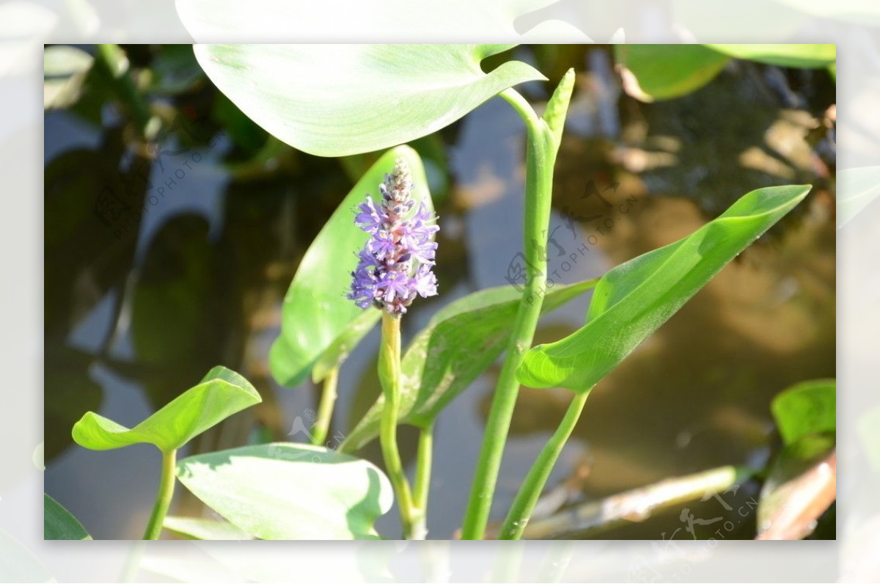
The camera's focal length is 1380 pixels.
Measured along its longest side, the rolled green leaf at pixel (651, 293) is about 15.5 centimetres.
